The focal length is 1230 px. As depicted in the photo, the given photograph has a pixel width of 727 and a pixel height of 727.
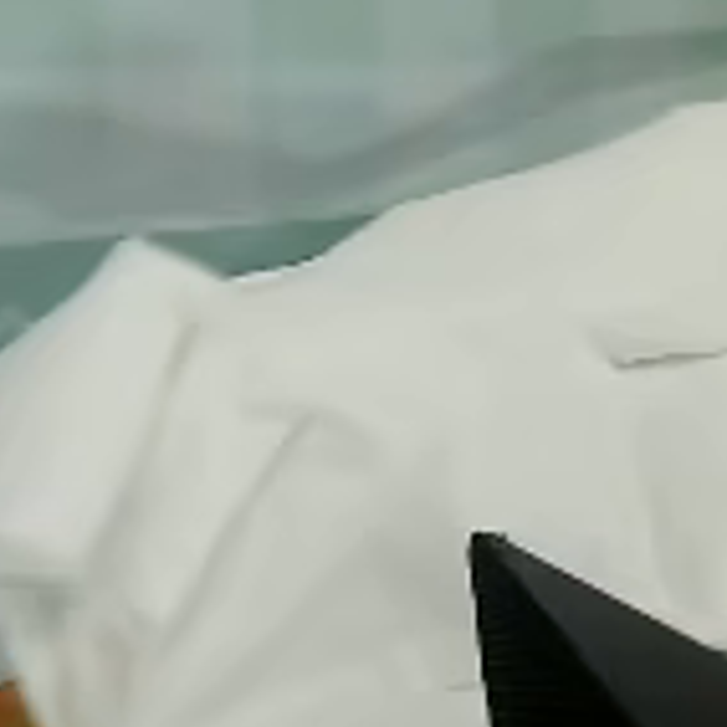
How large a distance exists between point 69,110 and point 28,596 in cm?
11.9

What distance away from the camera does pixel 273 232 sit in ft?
1.047

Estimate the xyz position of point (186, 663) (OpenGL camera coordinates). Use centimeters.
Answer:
(-4.8, -8.2, -33.2)

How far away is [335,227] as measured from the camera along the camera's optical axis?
1.087 ft

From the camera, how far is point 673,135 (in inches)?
16.05

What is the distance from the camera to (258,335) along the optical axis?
325 mm

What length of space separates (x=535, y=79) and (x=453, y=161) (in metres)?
0.038

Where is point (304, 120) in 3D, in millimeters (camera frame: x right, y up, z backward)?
(-15, 63, -317)

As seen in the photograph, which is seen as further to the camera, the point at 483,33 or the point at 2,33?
the point at 483,33

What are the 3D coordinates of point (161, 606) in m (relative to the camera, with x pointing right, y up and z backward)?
(-0.054, -0.065, -0.324)

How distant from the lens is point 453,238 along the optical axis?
0.360 m

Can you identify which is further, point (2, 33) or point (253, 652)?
point (253, 652)

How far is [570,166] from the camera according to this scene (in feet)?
1.274

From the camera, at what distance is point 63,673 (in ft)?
1.018

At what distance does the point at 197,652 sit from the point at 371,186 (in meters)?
0.136

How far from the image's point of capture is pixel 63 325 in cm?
28.7

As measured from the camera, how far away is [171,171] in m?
0.295

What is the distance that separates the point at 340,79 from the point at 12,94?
9.1cm
